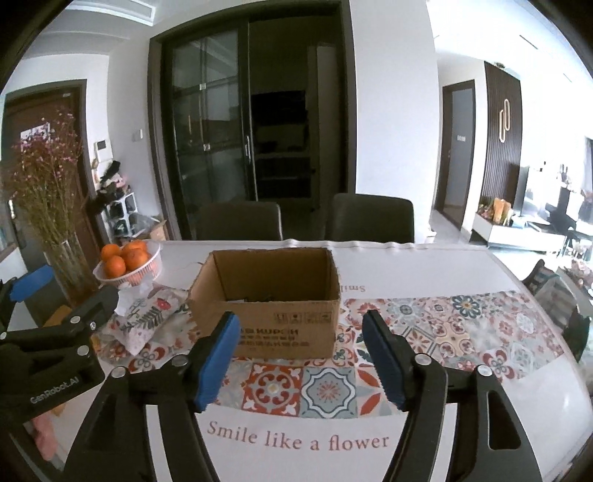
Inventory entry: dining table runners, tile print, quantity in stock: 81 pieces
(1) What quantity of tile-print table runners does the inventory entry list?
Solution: The entry lists 81 pieces in stock.
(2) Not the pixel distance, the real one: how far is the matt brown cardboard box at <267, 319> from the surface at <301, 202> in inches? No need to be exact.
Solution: 63
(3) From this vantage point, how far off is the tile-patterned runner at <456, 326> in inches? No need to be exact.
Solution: 16
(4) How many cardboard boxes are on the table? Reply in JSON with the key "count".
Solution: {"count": 1}
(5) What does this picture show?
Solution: Black gripper arms with blue tips reach over a dining table with a patterned runner, an open container and a basket of orange fruit, in a bright home interior.
